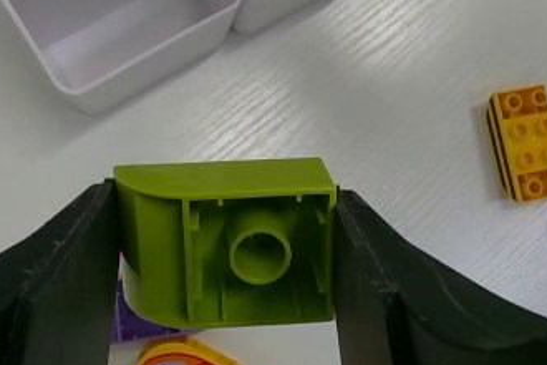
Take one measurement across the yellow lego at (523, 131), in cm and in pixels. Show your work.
Physical size ≈ 6.2 cm
Opposite edges: (513, 89), (540, 199)
Apparent size = √((540 − 513)² + (199 − 89)²) = 113 px
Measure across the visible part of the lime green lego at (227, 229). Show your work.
Physical size ≈ 3.5 cm
Opposite edges: (225, 163), (232, 326)
Apparent size = √((232 − 225)² + (326 − 163)²) = 163 px
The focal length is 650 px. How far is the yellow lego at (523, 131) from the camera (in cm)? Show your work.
Distance from the camera = focal length × physical size ÷ apparent size = 650 × 6.2 ÷ 113 = 35.7 cm
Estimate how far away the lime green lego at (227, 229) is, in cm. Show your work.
Distance from the camera = focal length × physical size ÷ apparent size = 650 × 3.5 ÷ 163 = 14.0 cm
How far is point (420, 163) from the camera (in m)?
0.368
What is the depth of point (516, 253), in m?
0.368
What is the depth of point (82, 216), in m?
0.122
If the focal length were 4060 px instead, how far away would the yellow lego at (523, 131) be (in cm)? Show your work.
Distance from the camera = focal length × physical size ÷ apparent size = 4060 × 6.2 ÷ 113 = 222.8 cm
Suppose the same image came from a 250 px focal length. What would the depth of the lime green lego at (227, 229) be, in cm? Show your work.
Distance from the camera = focal length × physical size ÷ apparent size = 250 × 3.5 ÷ 163 = 5.4 cm
